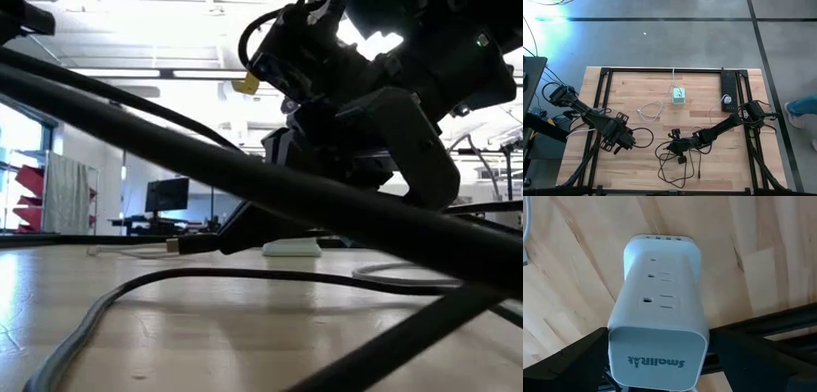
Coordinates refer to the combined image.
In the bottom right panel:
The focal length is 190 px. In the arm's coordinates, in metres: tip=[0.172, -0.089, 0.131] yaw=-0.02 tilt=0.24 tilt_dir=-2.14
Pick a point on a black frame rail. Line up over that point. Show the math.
Black frame rail: pixel (784, 320)
Going straight down, the gripper lands at: (663, 335)
Error right in the image ≈ 0.167 m
Error up in the image ≈ -0.089 m, after correcting for the viewing angle (in raw pixels, the point is above the landing spot)
Image right, in the arm's axes = (cos(yaw), sin(yaw)) = (cos(-0.02), sin(-0.02)) = (1.000, -0.020)
Image up, in the arm's axes = (-sin(yaw), cos(yaw)) = (0.020, 1.000)
Move = error right * image right + error up * image up = 0.167 * (1.000, -0.020) + (-0.089) * (0.020, 1.000) = (0.165, -0.092) m
Goal = tip + move = (0.172, -0.089) + (0.165, -0.092) = (0.337, -0.181) m
Distance to move = sqrt(0.165^2 + (-0.092)^2) = 0.189 m
Lined up before moving (within 0.02 m)? 0.189 >= 0.02, so no
